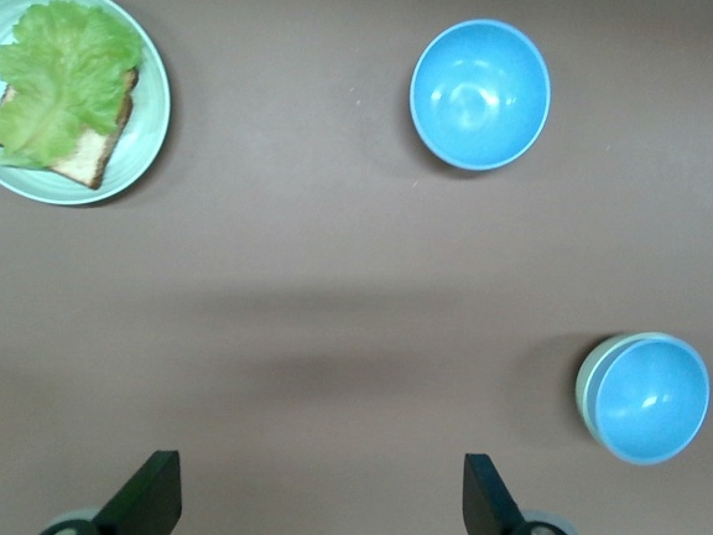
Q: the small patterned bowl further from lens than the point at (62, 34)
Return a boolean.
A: No small patterned bowl in view, so I can't say.
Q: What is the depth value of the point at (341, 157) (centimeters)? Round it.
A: about 50 centimeters
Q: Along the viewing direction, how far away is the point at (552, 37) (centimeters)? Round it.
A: about 50 centimeters
